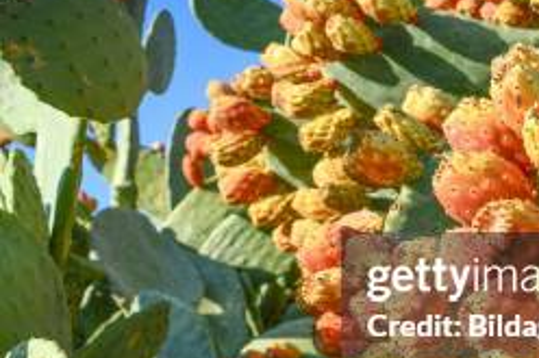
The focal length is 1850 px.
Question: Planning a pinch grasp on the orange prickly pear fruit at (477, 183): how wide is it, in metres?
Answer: 0.05 m

